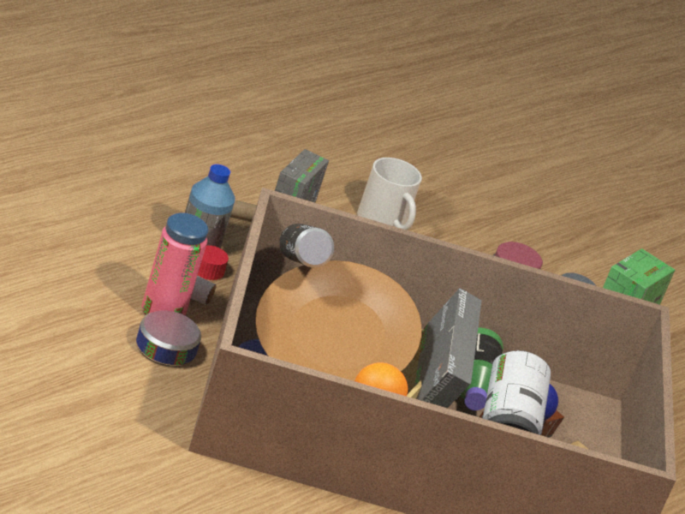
<question>So how far is the jar at <518, 391> from the cap at <213, 263>?
A) 0.30 metres
B) 0.55 metres
C) 1.01 metres</question>
<answer>B</answer>
<question>does the jar at <518, 391> exceed 2 metres in distance from the camera
A) Yes
B) No</question>
<answer>A</answer>
<question>Quick one: depth of the cap at <213, 263>?
A) 5.79 metres
B) 3.20 metres
C) 1.76 metres
D) 0.97 metres</question>
<answer>B</answer>
<question>I'd like the distance from the camera to the box at <449, 350>.
A) 1.56 metres
B) 2.95 metres</question>
<answer>B</answer>
